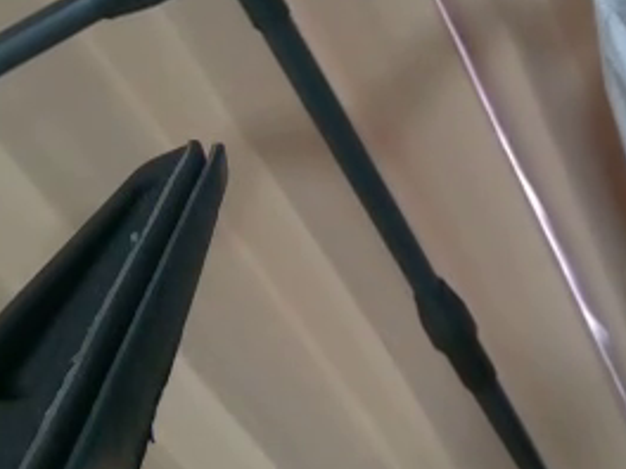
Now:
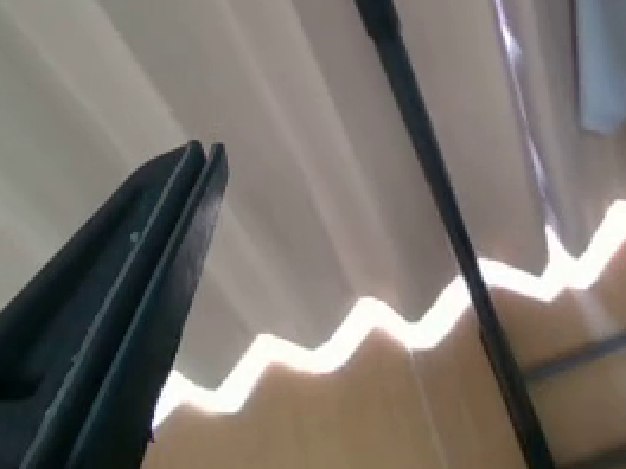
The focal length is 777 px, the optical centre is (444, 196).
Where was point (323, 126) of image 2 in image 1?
[420, 442]
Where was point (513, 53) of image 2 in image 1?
[600, 335]
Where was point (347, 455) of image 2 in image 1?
out of view
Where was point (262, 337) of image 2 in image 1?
out of view
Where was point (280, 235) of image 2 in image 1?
out of view
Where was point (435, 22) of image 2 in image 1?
[517, 322]
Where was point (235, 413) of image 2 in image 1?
out of view
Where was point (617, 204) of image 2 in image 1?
out of view
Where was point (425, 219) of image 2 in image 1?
out of view
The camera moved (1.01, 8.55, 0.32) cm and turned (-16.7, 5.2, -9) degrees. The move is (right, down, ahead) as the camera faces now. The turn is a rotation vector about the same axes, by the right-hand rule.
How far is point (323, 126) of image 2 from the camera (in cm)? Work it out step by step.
Same point in image 1: (420, 442)
Lens distortion: small
With the camera's turn undone = (420, 442) rotated by (16.7, -5.2, 9) degrees = (332, 198)
Disparity in y = 198 − 126 = 72 px
Pixels from centre = 198 − 196 = 2 px
Depth = (focal length × move down − pixels from centre × move ahead) / disparity = (777 × 8.55 − 2 × 0.32) / 72 = (6643.35 − 0.64) / 72 = 6642.71 / 72 = 92.3 cm
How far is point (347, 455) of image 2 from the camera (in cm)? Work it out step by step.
Same point in image 1: out of view, so can't triangulate
Depth ≈ 118.0 cm
